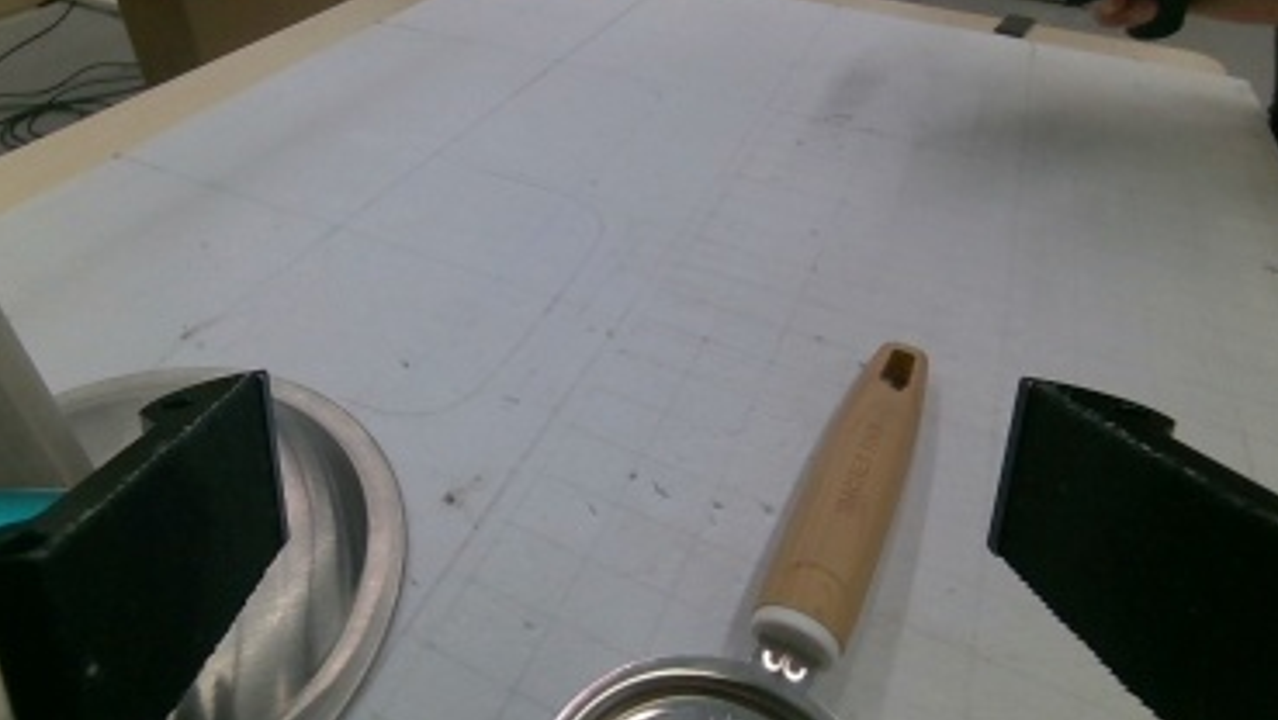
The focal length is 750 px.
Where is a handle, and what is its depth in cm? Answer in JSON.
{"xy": [850, 486], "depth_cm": 19.5}
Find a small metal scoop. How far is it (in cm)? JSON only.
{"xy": [680, 718], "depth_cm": 16.3}
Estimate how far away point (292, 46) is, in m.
0.46
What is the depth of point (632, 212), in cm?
32.5
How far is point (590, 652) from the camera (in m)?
0.18
